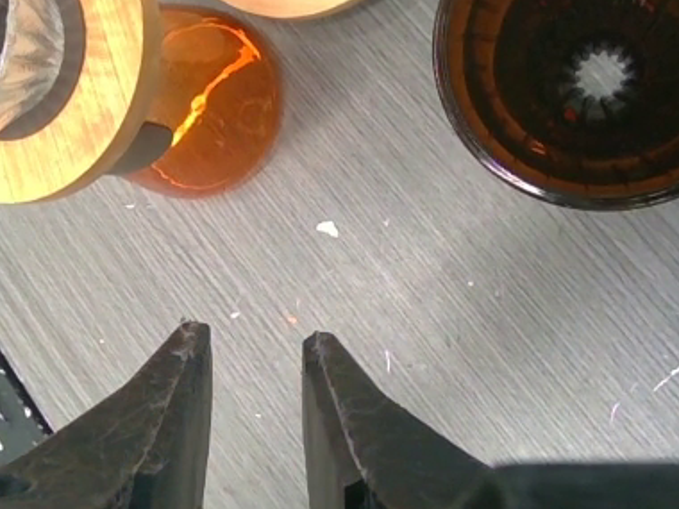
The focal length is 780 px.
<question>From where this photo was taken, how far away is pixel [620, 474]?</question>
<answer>1.4 in</answer>
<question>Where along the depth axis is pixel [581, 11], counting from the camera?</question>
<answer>11.9 in</answer>
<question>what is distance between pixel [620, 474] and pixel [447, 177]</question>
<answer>12.2 in</answer>
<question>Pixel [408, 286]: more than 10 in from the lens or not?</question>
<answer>yes</answer>
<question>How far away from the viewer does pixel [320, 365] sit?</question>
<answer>4.7 in</answer>
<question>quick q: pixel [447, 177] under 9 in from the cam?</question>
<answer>no</answer>
